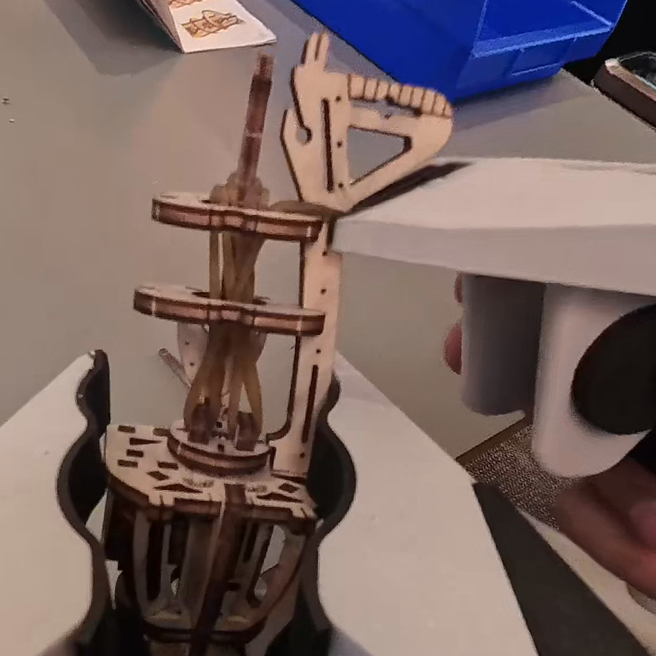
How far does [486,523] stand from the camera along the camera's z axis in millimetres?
90

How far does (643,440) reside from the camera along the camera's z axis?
0.492 feet

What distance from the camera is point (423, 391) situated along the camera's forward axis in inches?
12.81

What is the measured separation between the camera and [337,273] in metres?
0.111

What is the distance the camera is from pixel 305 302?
11.0cm

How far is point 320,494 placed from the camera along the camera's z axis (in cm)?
10.6

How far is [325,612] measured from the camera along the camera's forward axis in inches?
2.75
